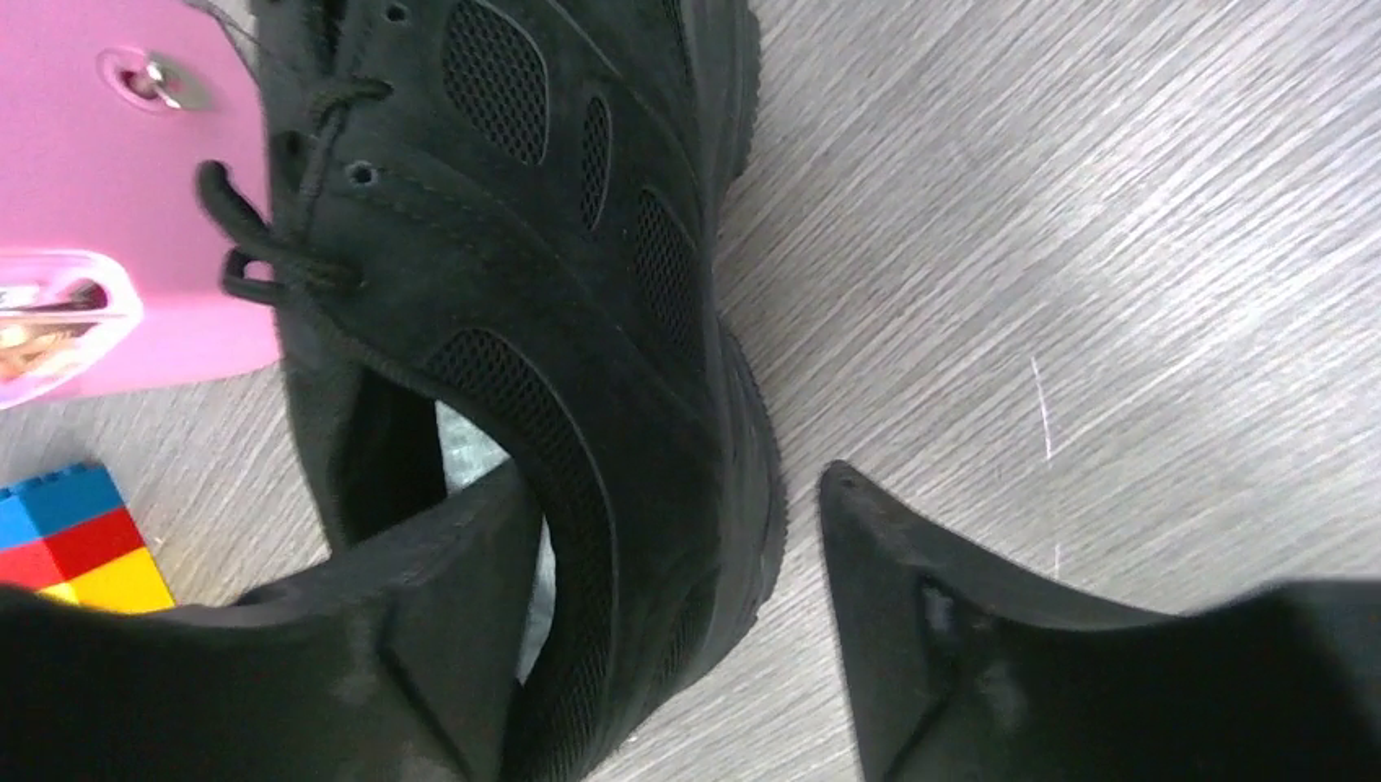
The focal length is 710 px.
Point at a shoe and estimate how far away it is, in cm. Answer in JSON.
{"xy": [510, 137], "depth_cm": 12.0}
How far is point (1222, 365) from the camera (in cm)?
16.4
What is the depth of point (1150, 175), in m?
0.16
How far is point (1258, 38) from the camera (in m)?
0.15
